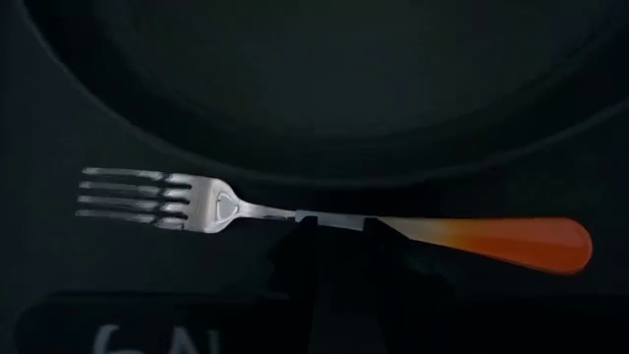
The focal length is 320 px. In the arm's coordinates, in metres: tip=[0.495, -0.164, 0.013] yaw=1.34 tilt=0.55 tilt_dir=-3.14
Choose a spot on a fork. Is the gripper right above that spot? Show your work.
Fork: pixel (334, 218)
Going straight down, the gripper lands at: (346, 235)
Error right in the picture: about -0.004 m
Error up in the picture: about 0.005 m
Picture right, in the arm's axes = (cos(yaw), sin(yaw)) = (cos(1.34), sin(1.34)) = (0.229, 0.973)
Picture up, in the arm's axes = (-sin(yaw), cos(yaw)) = (-0.973, 0.229)
Move = error right * picture right + error up * picture up = -0.004 * (0.229, 0.973) + 0.005 * (-0.973, 0.229) = (-0.006, -0.003) m
New position = tip + move = (0.495, -0.164) + (-0.006, -0.003) = (0.489, -0.167) m
Length of the move = sqrt((-0.006)^2 + (-0.003)^2) = 0.007 m
Lined up (within 0.02 m)? 0.007 < 0.02, so yes
